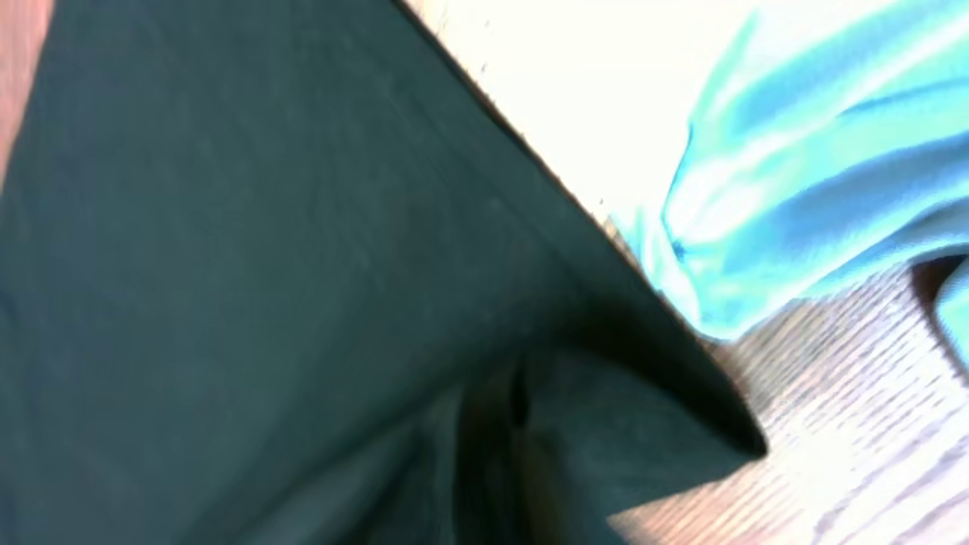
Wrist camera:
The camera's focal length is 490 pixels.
In a straight line, how far is the black cloth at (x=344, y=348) from the fingertips in cm? Round it. Just the number.
Answer:
15
